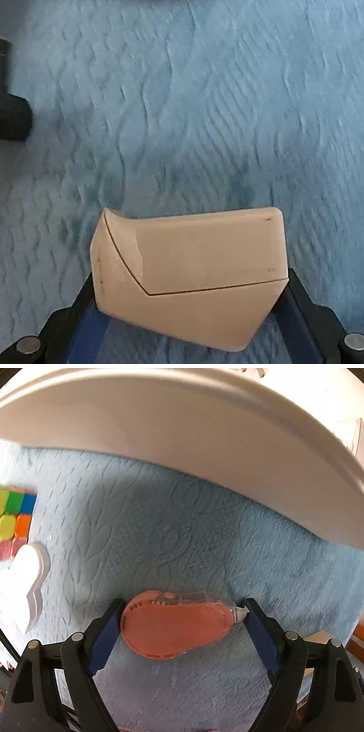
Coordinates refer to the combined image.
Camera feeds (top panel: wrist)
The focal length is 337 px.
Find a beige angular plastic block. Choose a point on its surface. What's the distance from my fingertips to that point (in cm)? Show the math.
Where the fingertips would meet: pixel (195, 283), depth ≈ 12.9 cm
Beige angular plastic block: pixel (194, 275), depth ≈ 9.3 cm
Ahead = object depth - fingertip depth = 9.3 - 12.9 = -3.6 cm
Right of the fingertips ≈ -0.1 cm
Down from the fingertips ≈ -1.3 cm
Straight-line distance = √(ahead² + right² + down²) = √((-3.6)² + (-0.1)² + (-1.3)²) = 3.8 cm
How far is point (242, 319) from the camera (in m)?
0.095
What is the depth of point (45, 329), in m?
0.079
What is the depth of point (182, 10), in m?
0.131
